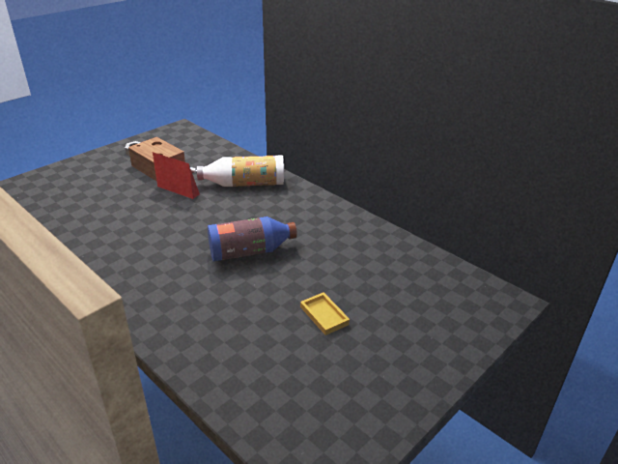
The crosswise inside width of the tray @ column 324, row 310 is 4 centimeters.
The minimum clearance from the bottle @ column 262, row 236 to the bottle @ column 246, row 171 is 18 centimeters.
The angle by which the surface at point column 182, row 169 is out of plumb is 0°.
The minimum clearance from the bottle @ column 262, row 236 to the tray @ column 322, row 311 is 14 centimeters.
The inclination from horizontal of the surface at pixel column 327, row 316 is 1°.
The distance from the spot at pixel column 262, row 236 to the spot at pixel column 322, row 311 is 18 centimeters.
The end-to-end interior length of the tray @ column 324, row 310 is 7 centimeters.
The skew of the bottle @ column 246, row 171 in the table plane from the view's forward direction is 83°.
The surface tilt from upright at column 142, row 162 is 1°.
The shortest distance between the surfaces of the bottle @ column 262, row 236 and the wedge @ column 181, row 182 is 18 centimeters.
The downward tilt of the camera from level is 35°.
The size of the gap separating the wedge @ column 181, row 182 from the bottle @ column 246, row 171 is 2 centimeters.
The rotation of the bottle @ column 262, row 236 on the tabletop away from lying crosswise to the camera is 17°.
